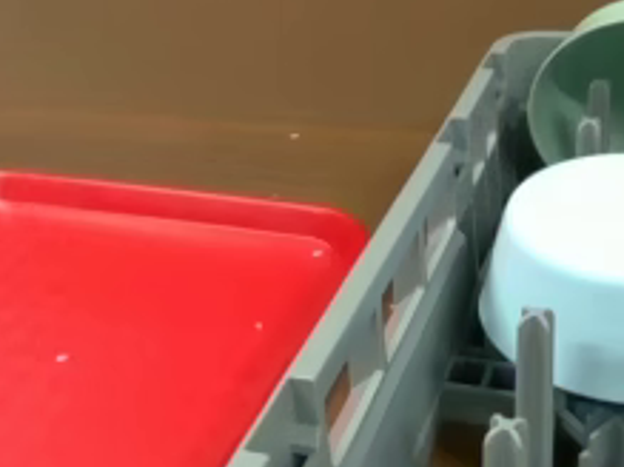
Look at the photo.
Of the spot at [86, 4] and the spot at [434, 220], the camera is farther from the spot at [86, 4].
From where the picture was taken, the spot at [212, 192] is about 0.599 metres away.
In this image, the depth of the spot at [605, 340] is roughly 0.304 metres.
